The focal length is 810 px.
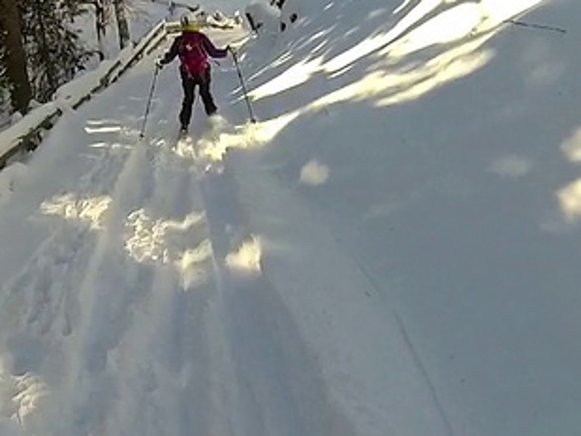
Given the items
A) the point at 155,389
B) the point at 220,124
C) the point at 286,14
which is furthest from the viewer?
the point at 286,14

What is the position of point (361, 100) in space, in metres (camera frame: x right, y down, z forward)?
(0.81, -1.37, 9.60)

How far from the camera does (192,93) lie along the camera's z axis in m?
12.1

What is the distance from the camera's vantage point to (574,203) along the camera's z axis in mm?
5628

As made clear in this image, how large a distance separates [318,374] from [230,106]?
9.38m

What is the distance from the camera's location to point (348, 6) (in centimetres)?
1582

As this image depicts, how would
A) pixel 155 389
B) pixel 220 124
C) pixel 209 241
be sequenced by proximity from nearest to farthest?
pixel 155 389 → pixel 209 241 → pixel 220 124

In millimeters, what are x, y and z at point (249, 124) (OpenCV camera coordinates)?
(-602, -1341, 11643)

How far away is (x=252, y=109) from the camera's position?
12798 mm

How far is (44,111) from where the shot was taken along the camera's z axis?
40.5 feet

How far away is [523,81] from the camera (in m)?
7.40

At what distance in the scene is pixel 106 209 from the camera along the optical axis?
855 cm

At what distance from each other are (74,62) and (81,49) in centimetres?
115

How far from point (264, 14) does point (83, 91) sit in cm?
888

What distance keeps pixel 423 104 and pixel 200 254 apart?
300cm

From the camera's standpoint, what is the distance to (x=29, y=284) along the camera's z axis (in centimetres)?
668

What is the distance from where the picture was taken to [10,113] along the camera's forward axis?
21.8 m

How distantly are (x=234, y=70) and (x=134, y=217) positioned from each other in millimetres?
11655

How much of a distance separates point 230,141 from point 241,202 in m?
2.97

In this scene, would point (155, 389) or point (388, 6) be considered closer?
point (155, 389)

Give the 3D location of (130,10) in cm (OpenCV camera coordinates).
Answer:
(-626, -818, 3107)
